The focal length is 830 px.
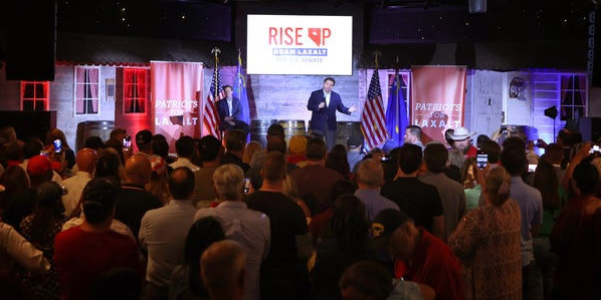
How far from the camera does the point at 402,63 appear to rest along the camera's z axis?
17.5 m

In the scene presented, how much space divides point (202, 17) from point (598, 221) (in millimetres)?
12896

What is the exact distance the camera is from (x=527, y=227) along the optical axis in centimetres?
555

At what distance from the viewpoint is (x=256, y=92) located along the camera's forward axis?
57.0 feet

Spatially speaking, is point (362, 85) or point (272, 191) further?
point (362, 85)

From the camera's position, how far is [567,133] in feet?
30.2

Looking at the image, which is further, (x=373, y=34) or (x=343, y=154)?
(x=373, y=34)

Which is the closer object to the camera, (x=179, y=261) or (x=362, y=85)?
(x=179, y=261)

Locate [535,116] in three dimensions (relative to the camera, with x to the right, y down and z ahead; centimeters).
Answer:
(525, -74, 1853)

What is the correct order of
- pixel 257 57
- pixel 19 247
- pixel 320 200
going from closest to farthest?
pixel 19 247 < pixel 320 200 < pixel 257 57

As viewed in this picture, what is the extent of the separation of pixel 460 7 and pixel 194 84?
18.7 ft

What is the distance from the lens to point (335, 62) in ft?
54.9

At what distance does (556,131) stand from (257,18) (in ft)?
23.0

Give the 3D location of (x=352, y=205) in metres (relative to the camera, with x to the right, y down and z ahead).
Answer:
(0.26, 0.28, 4.22)

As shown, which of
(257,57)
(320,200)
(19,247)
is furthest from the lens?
(257,57)

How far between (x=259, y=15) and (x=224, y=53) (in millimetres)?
1249

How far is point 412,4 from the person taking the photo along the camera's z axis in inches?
687

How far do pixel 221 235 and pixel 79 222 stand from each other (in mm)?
1296

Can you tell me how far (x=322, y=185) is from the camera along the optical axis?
609 centimetres

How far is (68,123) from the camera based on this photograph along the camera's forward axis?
17.1 meters

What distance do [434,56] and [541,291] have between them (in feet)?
39.5

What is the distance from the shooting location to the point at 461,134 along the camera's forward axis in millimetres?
9213

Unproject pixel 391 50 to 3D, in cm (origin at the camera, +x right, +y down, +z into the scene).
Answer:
(192, -210, 1750)
